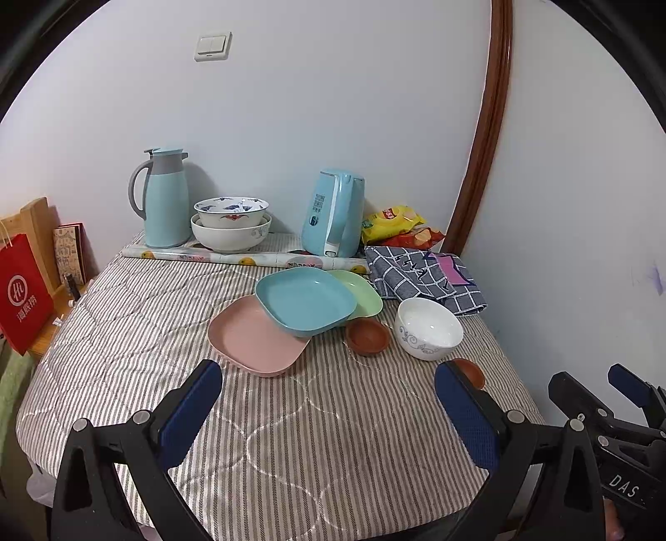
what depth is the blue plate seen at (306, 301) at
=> 421 millimetres.
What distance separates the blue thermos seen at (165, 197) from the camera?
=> 471 millimetres.
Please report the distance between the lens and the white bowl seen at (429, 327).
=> 437 millimetres.
